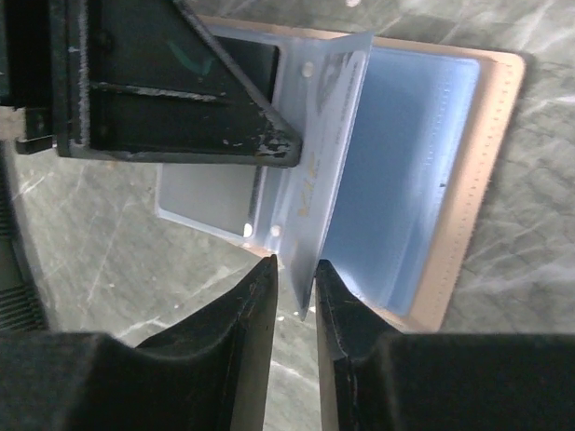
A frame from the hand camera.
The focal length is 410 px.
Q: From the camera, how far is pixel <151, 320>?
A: 258 millimeters
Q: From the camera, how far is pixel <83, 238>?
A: 288 millimeters
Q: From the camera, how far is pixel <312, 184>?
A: 162 millimeters
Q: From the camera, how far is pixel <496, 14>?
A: 130 millimeters
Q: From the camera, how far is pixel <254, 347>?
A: 104 millimeters
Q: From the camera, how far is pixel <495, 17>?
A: 130 millimeters
